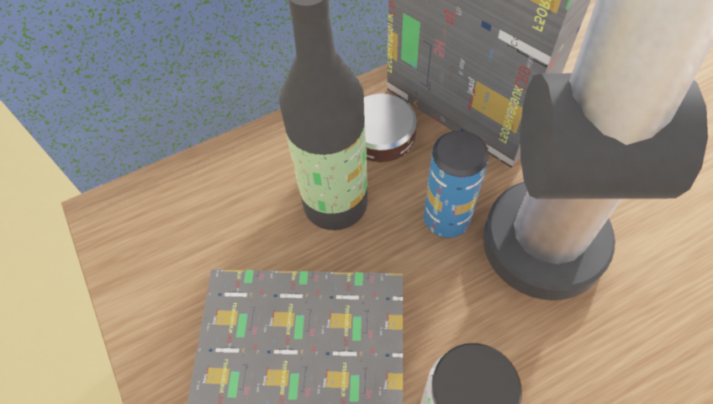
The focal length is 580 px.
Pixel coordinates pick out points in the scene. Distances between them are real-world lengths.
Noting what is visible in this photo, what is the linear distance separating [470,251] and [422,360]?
134 millimetres

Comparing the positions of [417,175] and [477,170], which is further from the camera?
[417,175]

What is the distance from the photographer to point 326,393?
539mm

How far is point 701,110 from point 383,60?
61.0 centimetres

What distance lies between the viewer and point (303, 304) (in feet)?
1.915

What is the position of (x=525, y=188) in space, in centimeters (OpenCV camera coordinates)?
(18.6, -1.5, 63.7)

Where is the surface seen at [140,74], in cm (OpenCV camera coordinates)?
(-28.0, -16.5, 75.1)

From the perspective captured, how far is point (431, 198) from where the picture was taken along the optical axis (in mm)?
596

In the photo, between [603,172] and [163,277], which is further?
[163,277]

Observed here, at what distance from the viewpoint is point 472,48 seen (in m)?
0.595

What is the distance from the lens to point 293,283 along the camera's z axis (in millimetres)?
595

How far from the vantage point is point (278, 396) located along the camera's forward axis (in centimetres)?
53.9

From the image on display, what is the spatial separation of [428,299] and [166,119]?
470 millimetres

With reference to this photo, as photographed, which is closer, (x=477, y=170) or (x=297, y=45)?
(x=297, y=45)

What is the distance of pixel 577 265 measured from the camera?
0.589 metres

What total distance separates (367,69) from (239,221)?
41.3 cm

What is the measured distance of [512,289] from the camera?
24.21 inches

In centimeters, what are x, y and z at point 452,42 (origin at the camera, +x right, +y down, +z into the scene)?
(10.1, -16.8, 60.9)

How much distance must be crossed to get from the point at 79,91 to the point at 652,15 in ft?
2.129

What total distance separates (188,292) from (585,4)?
1.598 ft

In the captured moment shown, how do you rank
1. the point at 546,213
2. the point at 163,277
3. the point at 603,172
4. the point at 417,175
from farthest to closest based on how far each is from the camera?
the point at 417,175, the point at 163,277, the point at 546,213, the point at 603,172

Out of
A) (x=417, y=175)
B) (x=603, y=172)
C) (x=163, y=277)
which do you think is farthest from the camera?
(x=417, y=175)

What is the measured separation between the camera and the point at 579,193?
450 mm
